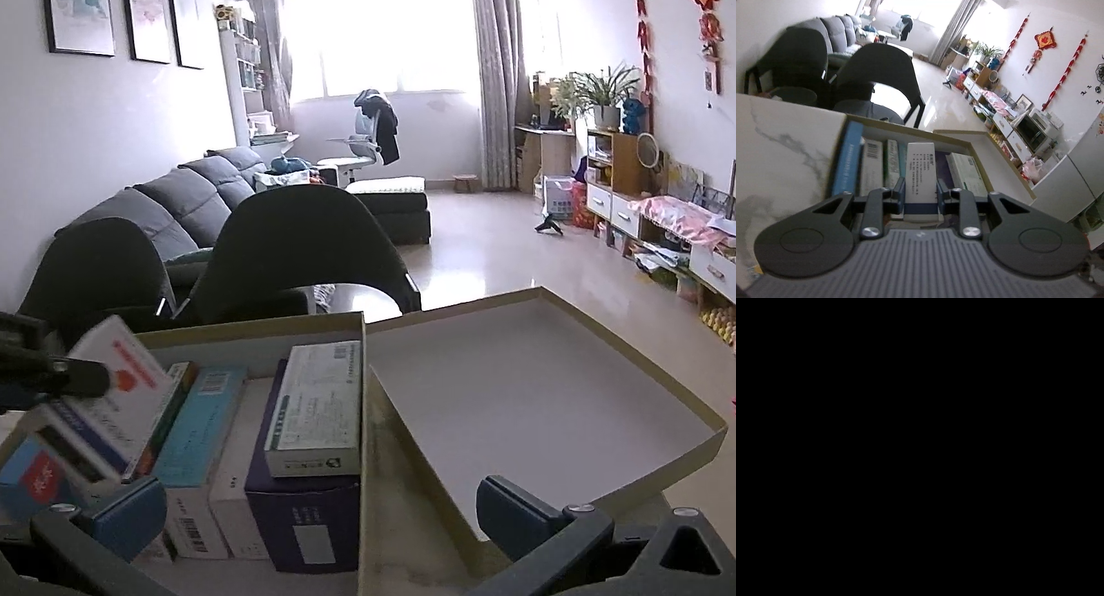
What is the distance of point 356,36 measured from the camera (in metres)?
4.097

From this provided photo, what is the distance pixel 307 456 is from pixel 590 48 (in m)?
4.006

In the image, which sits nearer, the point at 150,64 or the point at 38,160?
the point at 38,160

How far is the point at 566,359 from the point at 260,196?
2.737 feet

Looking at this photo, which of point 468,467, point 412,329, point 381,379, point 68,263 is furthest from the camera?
point 68,263

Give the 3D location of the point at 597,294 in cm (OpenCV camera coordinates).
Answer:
(118.6, -5.0, 231.1)

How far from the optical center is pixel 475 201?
4181 millimetres

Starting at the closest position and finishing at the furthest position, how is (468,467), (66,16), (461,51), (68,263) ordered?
(468,467) → (68,263) → (66,16) → (461,51)

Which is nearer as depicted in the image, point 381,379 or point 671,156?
point 381,379

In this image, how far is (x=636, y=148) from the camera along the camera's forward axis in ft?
8.648

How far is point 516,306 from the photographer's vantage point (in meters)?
0.555

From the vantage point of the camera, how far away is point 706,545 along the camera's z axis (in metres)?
0.062

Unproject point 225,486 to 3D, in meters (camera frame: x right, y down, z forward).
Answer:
(-0.086, 0.115, 0.271)

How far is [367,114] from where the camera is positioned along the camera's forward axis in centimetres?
406.0

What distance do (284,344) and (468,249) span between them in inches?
108.91

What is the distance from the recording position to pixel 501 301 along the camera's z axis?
0.552 m

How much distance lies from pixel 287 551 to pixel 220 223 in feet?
6.725

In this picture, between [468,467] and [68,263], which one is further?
[68,263]

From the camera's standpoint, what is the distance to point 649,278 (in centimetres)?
247.0

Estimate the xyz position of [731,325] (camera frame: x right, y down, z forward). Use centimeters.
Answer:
(168.1, 5.1, 175.8)

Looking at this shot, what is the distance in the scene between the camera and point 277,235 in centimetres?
109.0

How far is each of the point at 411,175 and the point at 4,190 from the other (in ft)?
12.838

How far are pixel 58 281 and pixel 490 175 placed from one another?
4.091 m
